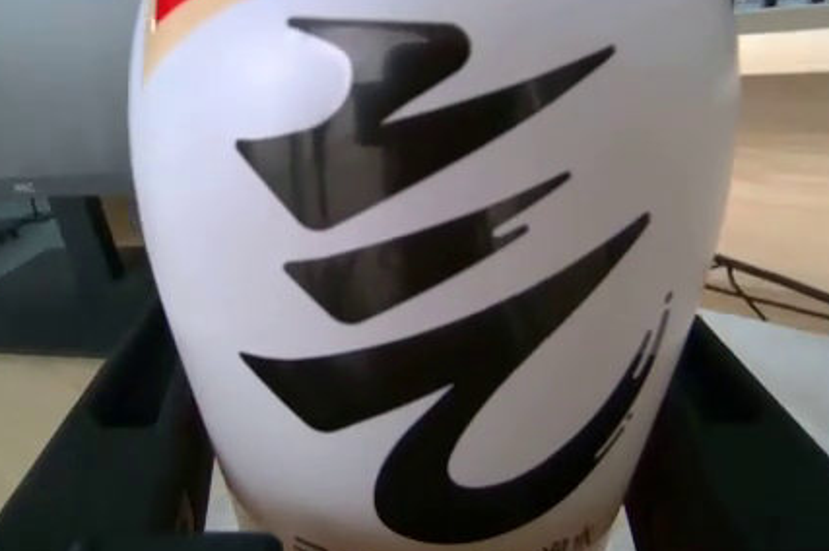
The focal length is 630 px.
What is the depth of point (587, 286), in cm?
6.3
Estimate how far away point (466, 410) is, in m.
0.067
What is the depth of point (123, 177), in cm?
47.2
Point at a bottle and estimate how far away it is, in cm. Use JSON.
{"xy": [431, 152], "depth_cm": 5.6}
